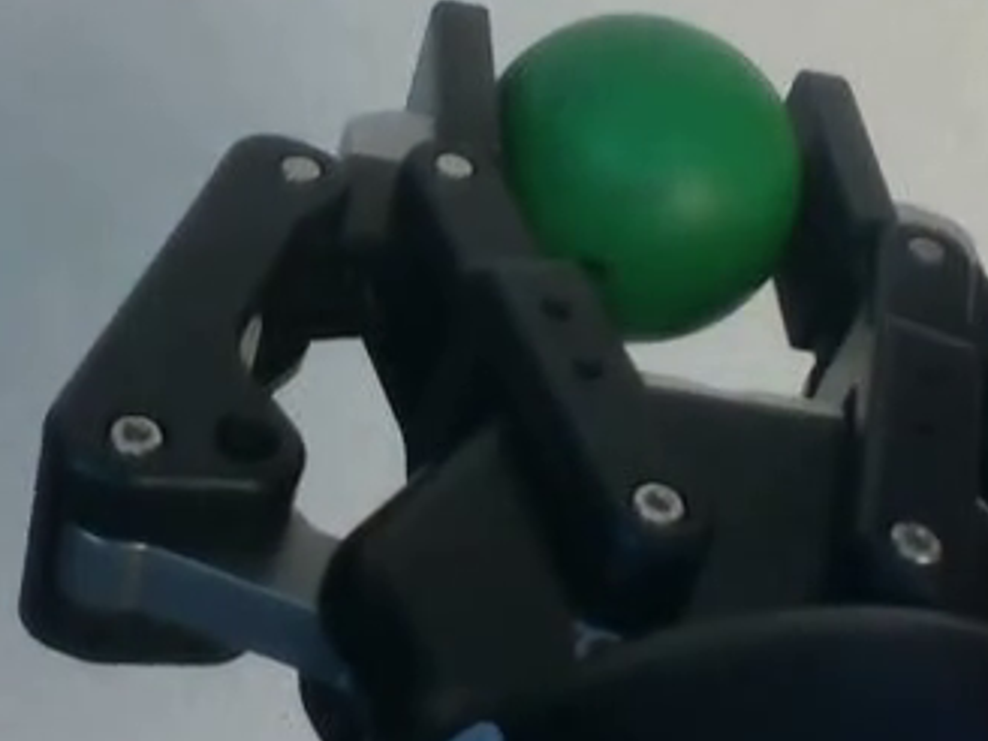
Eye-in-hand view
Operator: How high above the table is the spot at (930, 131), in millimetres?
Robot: 0 millimeters
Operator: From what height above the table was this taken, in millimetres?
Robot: 387 millimeters
